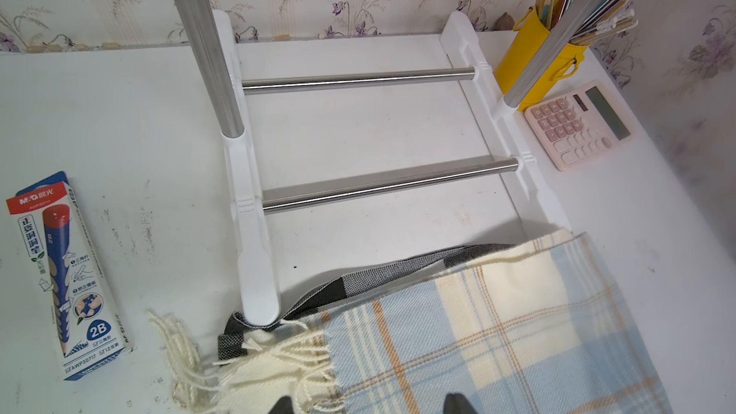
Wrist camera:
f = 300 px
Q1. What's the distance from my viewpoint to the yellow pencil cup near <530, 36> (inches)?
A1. 16.8 in

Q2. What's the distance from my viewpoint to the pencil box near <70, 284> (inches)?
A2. 11.0 in

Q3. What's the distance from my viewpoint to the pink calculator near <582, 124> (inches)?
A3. 19.4 in

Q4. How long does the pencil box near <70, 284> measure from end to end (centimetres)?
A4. 18.8 cm

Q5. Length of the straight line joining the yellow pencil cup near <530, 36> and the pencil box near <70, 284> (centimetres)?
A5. 60.6 cm

